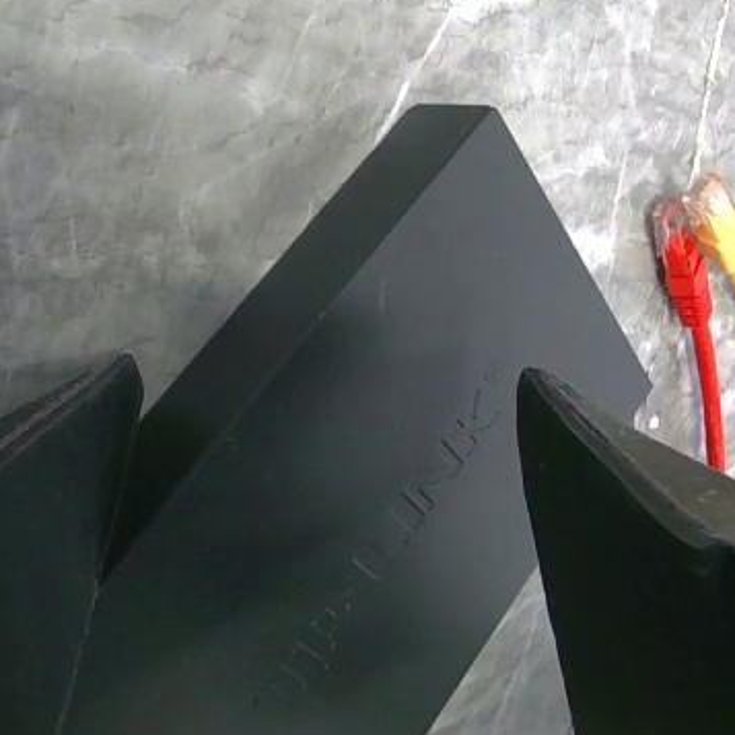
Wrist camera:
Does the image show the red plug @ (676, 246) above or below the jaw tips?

Above

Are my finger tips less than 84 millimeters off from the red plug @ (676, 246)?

No

